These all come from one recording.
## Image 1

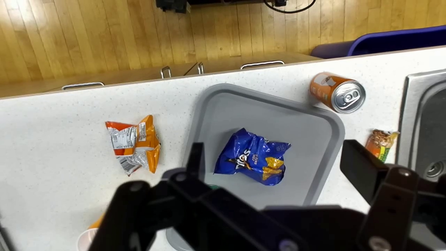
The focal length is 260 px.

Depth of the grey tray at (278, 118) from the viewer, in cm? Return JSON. {"value_cm": 51.6}
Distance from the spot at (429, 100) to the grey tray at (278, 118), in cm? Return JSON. {"value_cm": 29.9}
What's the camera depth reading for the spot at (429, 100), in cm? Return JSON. {"value_cm": 50.5}
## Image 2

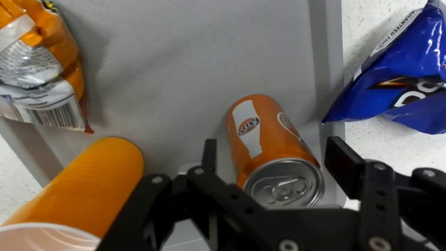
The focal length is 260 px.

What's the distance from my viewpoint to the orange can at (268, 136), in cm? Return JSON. {"value_cm": 18.1}
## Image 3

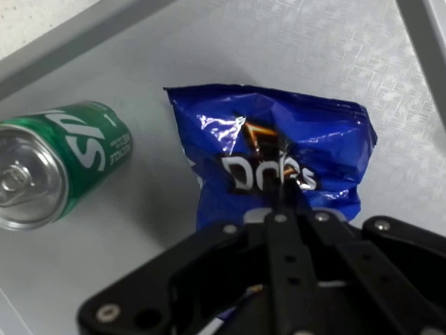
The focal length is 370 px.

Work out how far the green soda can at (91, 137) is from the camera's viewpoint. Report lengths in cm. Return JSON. {"value_cm": 20.4}
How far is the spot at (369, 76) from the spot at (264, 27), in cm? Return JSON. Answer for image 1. {"value_cm": 94.7}
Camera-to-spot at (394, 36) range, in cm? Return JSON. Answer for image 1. {"value_cm": 98.6}
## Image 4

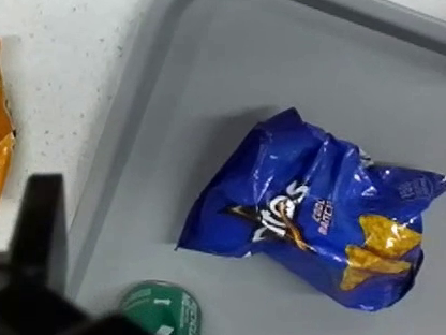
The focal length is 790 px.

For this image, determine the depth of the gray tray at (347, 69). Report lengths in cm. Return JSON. {"value_cm": 47.7}
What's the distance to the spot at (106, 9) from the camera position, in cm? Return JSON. {"value_cm": 46.3}
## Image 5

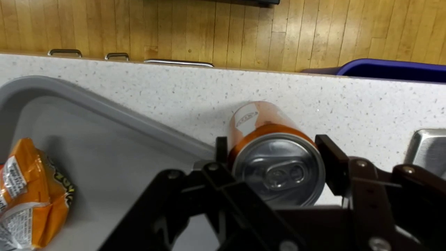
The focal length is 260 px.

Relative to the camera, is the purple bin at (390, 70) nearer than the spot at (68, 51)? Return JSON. {"value": true}
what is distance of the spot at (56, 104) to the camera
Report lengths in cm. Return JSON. {"value_cm": 25.1}
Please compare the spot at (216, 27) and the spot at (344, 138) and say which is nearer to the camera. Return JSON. {"value": "spot at (344, 138)"}
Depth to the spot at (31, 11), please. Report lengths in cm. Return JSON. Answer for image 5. {"value_cm": 107.3}
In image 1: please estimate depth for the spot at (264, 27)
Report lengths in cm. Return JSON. {"value_cm": 133.7}
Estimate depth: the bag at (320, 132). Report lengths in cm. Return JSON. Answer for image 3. {"value_cm": 16.1}
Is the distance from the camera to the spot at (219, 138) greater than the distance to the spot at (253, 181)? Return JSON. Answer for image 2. {"value": true}
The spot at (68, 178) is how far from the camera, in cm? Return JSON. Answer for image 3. {"value_cm": 17.5}
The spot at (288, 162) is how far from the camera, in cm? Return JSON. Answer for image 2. {"value_cm": 16.1}
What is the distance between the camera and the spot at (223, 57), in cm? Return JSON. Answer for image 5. {"value_cm": 114.4}
